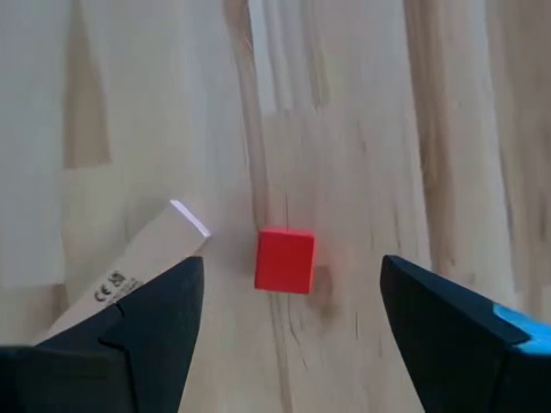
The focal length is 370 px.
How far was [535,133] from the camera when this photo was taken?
21.5cm

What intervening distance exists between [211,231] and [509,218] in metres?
0.17

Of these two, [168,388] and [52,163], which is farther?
[52,163]

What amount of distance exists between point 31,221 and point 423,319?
23.6 centimetres

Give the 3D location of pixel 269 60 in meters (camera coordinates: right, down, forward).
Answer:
(-0.004, -0.087, 0.221)

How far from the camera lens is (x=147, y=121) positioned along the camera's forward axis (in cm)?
22.4

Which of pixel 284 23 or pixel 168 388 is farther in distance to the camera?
pixel 284 23

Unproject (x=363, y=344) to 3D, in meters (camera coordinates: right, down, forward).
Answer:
(0.051, 0.081, 0.221)

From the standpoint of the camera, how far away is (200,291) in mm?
99

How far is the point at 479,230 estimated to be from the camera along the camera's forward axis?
217mm

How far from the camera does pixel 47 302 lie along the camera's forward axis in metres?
0.23

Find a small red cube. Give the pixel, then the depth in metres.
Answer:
[285,260], 0.192 metres

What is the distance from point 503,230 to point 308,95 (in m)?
0.14

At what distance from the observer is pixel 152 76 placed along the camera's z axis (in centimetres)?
22.4

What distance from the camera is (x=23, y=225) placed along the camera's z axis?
22.8 centimetres

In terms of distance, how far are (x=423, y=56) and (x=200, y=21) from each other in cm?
13.2

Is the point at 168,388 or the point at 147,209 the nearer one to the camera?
the point at 168,388

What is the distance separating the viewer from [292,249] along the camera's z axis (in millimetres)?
192
